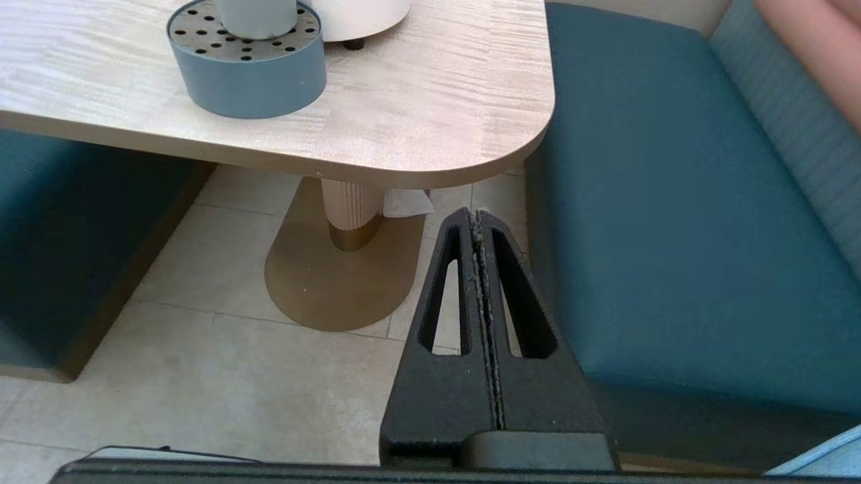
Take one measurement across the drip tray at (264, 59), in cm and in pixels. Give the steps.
True size ≈ 11.1 cm
Endpoints: (176, 59), (323, 59)
Apparent size = 323 - 176 = 147 px
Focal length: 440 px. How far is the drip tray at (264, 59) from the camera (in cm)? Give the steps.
Distance = focal length × true size / apparent size = 440 × 11.1 / 147 = 33.2 cm
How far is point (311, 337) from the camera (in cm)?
102.0
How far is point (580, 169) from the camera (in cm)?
82.0
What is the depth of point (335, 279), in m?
1.121
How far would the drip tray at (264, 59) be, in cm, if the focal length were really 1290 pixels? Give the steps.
Distance = focal length × true size / apparent size = 1290 × 11.1 / 147 = 97.4 cm
